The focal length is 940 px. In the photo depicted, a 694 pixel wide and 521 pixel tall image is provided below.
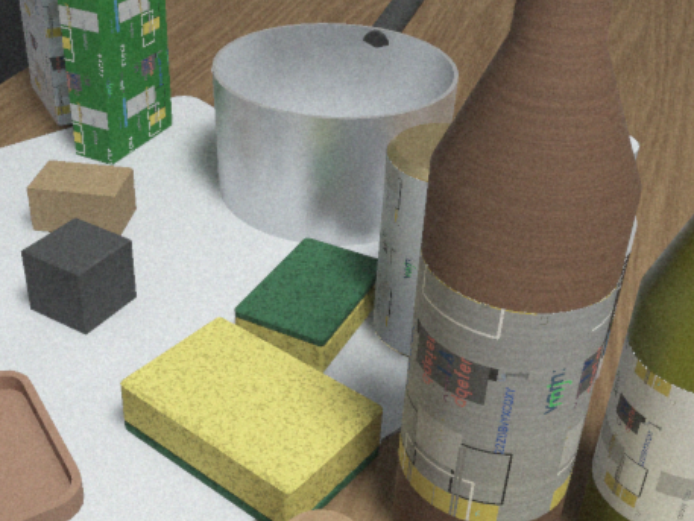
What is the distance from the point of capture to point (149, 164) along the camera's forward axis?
2.339 feet

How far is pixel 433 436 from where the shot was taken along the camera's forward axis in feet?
1.255

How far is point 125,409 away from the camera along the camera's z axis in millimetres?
469

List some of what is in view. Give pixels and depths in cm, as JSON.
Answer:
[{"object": "pot", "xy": [327, 76], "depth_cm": 73.6}, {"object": "bottle", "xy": [524, 239], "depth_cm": 31.6}]

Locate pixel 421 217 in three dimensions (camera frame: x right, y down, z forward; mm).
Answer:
(38, -22, 482)

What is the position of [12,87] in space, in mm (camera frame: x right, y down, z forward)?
(-298, -154, 825)

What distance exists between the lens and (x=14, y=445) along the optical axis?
462 mm

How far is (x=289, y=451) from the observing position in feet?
1.403

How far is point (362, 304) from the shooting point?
549 millimetres

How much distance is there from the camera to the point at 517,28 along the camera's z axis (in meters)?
0.308

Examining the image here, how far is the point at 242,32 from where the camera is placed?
96.2 cm
